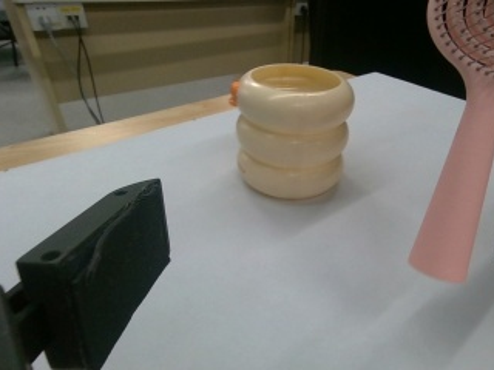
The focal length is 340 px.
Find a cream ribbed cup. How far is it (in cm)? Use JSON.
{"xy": [295, 96], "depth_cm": 25.6}
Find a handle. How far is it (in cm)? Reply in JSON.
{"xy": [440, 255], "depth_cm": 17.8}
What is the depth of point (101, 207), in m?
0.07
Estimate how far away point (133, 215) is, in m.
0.07
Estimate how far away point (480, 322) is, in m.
0.22
